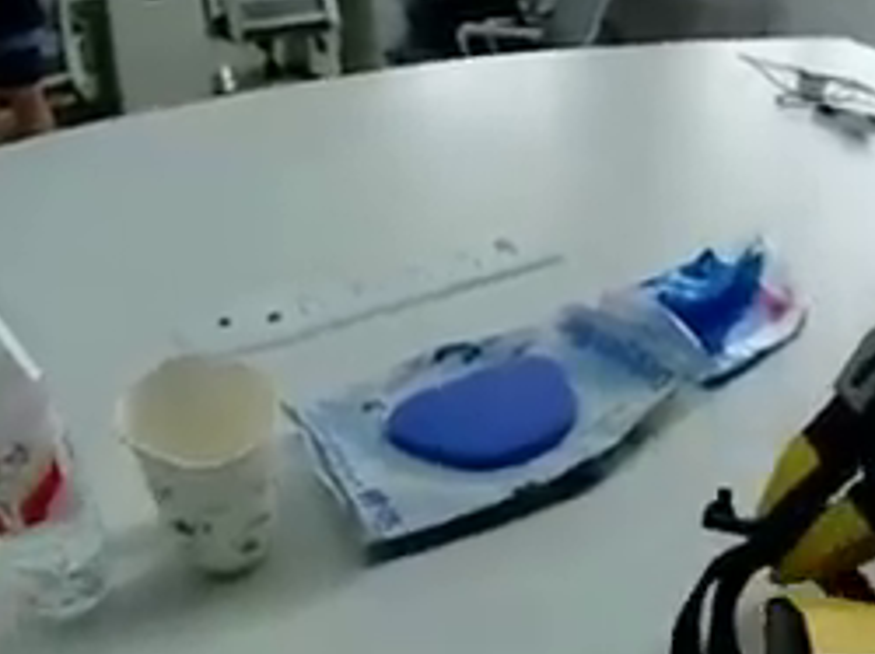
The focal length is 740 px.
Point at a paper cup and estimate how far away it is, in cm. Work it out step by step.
Location: (194, 417)
Edges: (197, 358), (197, 564)
Apparent span = 564 - 358 = 206 px
Real span ≈ 9.1 cm
Depth = focal length × real span / apparent span = 740 × 9.1 / 206 = 32.7 cm
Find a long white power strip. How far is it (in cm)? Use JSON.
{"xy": [264, 320], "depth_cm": 50.0}
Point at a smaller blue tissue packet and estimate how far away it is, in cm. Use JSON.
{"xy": [484, 431], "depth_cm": 37.3}
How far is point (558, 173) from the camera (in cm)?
70.7
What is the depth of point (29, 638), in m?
0.282
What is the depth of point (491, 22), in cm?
236.4
